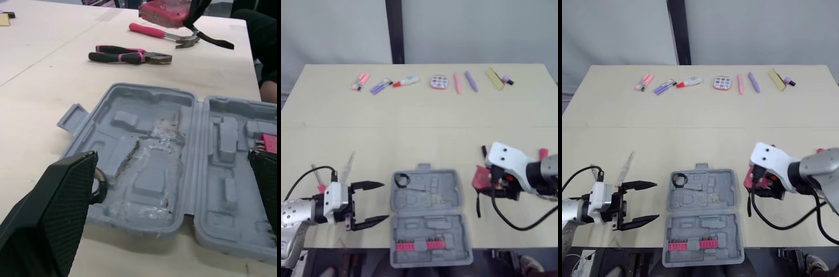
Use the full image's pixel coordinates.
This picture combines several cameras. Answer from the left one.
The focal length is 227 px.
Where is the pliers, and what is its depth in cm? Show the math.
Location: (128, 56)
Endpoints: (89, 53), (171, 58)
Apparent size = √((171 - 89)² + (58 - 53)²) = 82 px
Real size ≈ 15.2 cm
Distance = focal length · real size / apparent size = 227 · 15.2 / 82 = 42.1 cm
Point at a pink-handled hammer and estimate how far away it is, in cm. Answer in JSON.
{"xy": [157, 33], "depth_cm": 52.6}
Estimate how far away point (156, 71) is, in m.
0.396
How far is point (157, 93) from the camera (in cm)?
30.4
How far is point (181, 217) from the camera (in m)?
0.168
